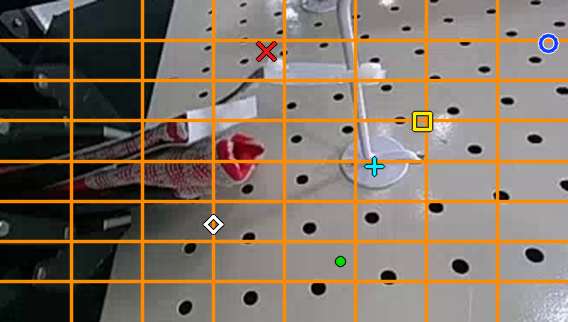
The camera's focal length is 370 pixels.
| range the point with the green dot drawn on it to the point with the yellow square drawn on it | 3.7 inches |
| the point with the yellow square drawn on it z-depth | 8.0 inches |
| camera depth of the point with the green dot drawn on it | 6.2 inches |
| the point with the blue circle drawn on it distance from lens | 8.9 inches |
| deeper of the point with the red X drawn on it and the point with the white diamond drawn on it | The point with the red X drawn on it |
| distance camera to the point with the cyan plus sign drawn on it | 7.3 inches |
